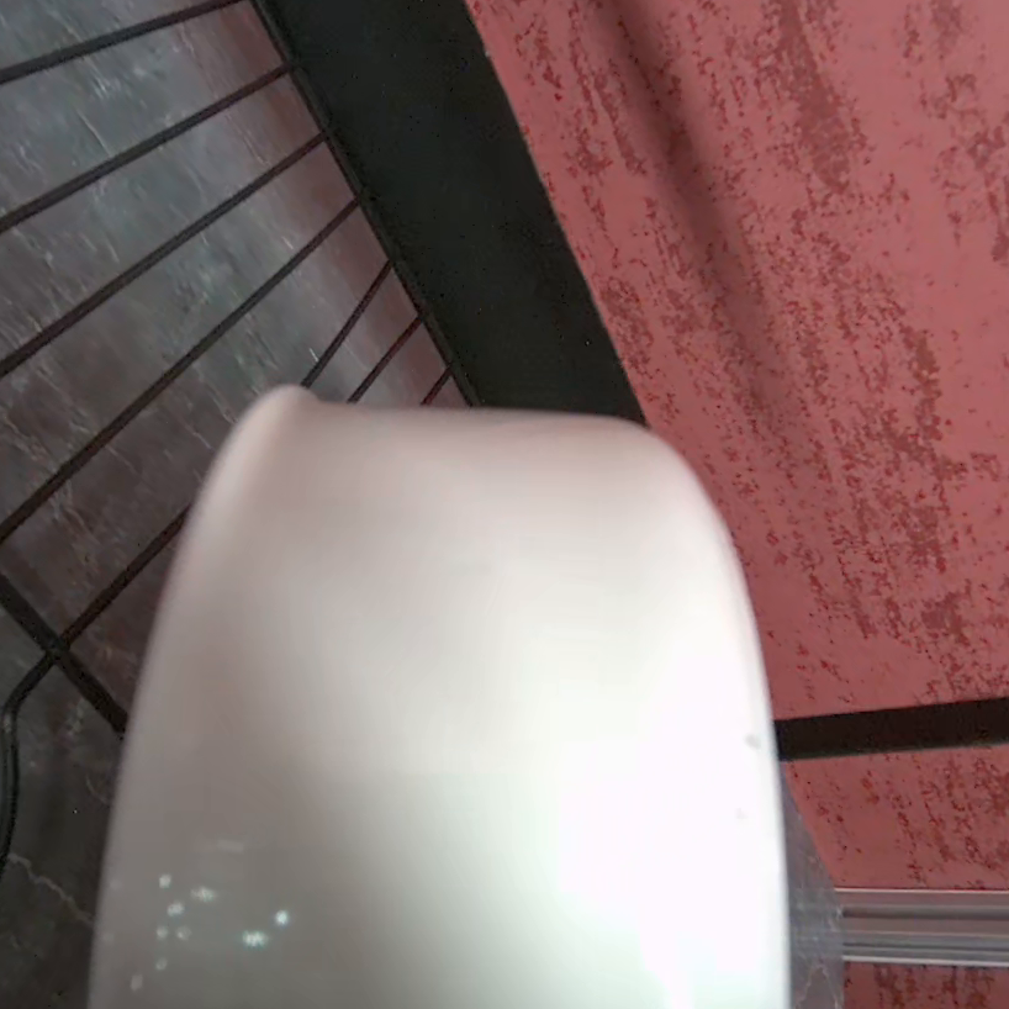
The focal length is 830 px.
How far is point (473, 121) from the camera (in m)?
0.21
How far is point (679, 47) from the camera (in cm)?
37.5
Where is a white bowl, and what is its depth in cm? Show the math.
Location: (527, 801)
Endpoints: (111, 827), (780, 827)
Apparent size = 780 - 111 = 669 px
Physical size: about 5.1 cm
Distance = focal length * physical size / apparent size = 830 * 5.1 / 669 = 6.3 cm
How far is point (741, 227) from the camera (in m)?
0.41
